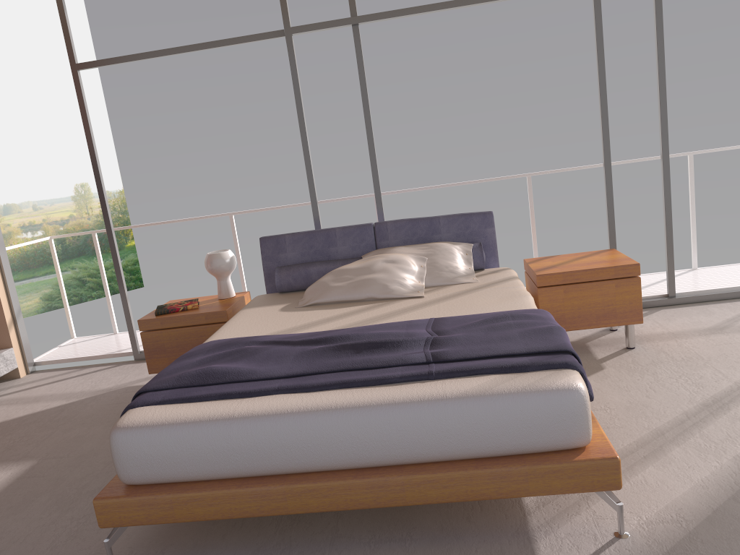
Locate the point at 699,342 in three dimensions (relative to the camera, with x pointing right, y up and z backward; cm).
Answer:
(208, -41, -404)

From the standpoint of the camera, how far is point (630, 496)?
2518mm

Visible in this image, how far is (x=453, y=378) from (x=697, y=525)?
3.28ft

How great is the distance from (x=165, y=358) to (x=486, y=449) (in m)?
2.73

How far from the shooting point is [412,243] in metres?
4.51

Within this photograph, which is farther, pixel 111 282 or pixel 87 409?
pixel 111 282

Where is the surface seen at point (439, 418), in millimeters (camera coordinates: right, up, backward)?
(247, -504, -2297)

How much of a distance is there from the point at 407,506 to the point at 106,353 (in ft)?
12.3

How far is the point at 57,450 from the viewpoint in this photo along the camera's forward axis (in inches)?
148

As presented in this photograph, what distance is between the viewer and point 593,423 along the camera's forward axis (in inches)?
98.5

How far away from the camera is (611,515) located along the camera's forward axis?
7.92ft

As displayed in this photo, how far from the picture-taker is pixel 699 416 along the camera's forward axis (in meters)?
3.09

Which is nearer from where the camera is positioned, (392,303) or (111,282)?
(392,303)

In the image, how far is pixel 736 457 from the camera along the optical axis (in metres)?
2.69

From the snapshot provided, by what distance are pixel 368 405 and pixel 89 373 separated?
3.70m

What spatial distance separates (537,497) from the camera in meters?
2.60

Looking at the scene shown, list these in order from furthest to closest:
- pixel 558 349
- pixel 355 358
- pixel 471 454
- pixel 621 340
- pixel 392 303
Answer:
pixel 621 340, pixel 392 303, pixel 355 358, pixel 558 349, pixel 471 454

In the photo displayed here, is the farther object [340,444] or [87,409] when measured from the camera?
[87,409]

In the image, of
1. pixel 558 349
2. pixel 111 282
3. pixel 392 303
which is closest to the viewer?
pixel 558 349

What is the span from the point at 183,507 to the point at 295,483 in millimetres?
444

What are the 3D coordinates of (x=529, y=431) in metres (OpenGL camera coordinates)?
(0.57, -0.55, -2.28)

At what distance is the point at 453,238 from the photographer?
4477 mm

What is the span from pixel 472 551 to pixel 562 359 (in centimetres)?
78
